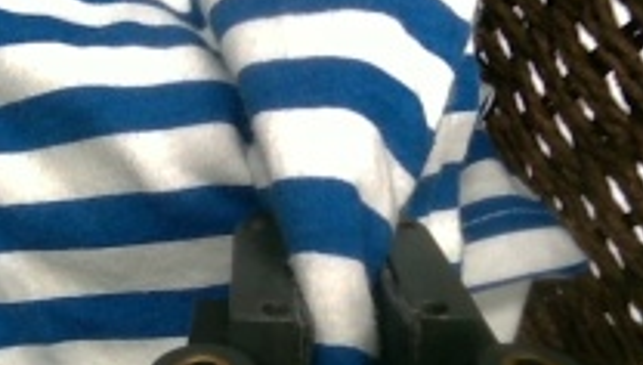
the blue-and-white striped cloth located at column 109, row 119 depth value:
10.5 centimetres
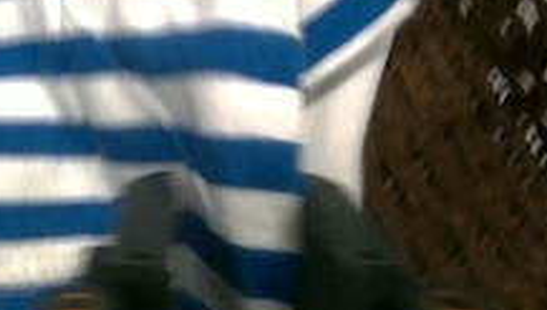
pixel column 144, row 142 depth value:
9.5 centimetres
